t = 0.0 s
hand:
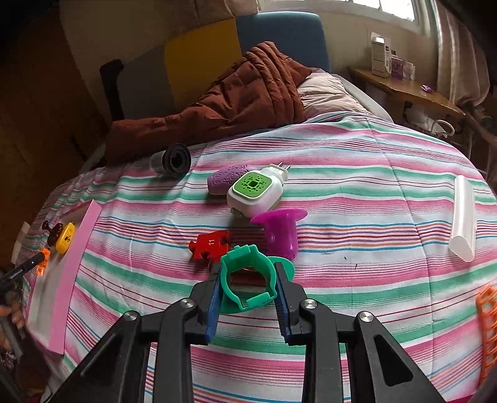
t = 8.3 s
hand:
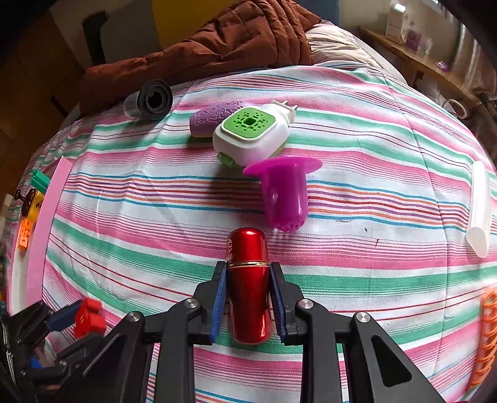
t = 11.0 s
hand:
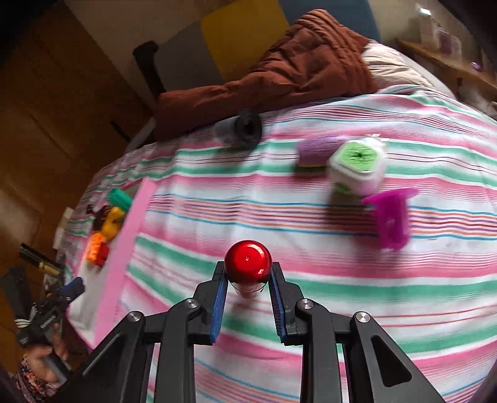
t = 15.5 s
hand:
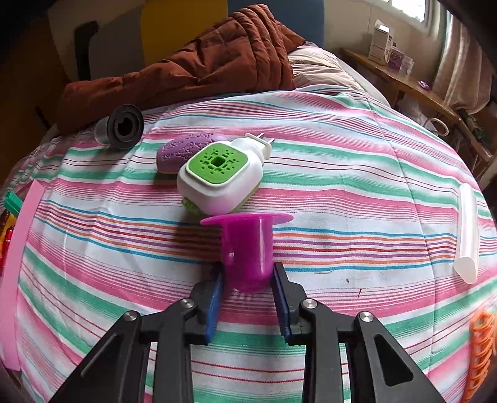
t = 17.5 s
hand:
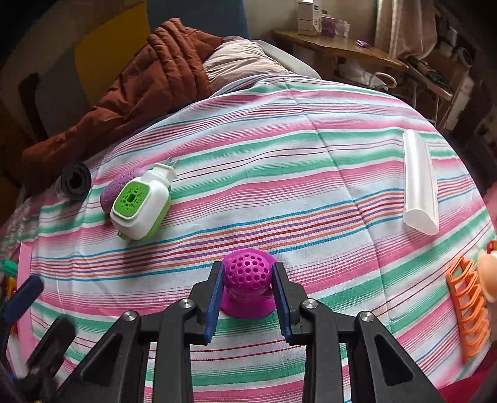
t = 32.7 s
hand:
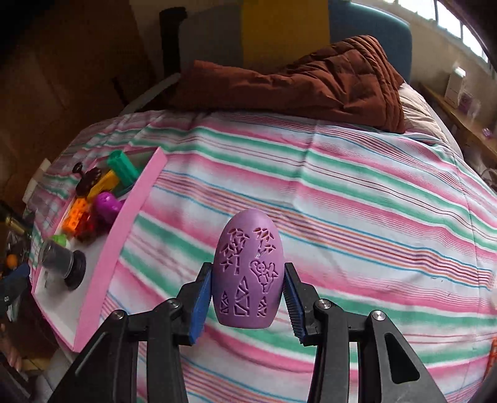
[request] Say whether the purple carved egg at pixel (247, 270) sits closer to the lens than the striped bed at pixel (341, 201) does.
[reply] Yes
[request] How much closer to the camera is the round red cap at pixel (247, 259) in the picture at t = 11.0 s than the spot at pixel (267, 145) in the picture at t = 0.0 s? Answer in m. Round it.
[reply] 0.20 metres
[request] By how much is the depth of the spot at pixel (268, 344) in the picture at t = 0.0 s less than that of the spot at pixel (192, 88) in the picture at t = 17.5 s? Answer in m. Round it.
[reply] 0.14 metres
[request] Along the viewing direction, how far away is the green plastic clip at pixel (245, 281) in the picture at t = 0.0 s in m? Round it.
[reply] Approximately 0.18 metres
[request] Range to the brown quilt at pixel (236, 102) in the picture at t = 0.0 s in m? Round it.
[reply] Approximately 0.36 metres
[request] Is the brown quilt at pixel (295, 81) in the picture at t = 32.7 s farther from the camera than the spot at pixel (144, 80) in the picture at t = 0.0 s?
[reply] No
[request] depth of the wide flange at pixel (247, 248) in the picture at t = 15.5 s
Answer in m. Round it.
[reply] Approximately 0.10 metres
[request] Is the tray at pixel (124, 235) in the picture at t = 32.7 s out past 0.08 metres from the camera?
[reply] Yes
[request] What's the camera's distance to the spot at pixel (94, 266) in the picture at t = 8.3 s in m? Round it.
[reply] Approximately 0.14 metres
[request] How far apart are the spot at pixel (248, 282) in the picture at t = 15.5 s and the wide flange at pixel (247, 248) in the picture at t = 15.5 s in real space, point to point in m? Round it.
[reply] Approximately 0.02 metres
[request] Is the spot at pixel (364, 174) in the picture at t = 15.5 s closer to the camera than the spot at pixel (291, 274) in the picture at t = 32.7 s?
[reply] No
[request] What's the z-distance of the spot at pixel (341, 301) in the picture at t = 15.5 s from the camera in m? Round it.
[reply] Approximately 0.11 metres
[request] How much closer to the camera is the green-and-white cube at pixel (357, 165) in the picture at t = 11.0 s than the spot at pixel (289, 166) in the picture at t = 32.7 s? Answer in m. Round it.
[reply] 0.10 metres
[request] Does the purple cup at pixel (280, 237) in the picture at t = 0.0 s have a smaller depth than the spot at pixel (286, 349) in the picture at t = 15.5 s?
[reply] No
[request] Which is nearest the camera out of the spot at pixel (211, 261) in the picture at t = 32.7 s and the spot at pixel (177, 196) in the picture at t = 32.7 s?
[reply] The spot at pixel (211, 261) in the picture at t = 32.7 s
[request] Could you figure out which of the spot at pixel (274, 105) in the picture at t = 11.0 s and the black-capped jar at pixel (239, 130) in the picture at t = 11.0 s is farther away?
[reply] The spot at pixel (274, 105) in the picture at t = 11.0 s
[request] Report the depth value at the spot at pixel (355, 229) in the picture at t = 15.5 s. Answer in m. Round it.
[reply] Approximately 0.14 metres
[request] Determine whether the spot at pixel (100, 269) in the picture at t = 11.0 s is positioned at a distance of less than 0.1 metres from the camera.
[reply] No
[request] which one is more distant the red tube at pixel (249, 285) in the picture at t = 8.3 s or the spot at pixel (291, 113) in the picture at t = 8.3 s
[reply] The spot at pixel (291, 113) in the picture at t = 8.3 s
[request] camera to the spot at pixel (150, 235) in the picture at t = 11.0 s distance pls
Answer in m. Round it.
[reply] Approximately 0.25 metres
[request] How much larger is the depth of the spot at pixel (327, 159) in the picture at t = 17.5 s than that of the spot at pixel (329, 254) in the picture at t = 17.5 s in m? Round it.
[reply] Approximately 0.05 metres
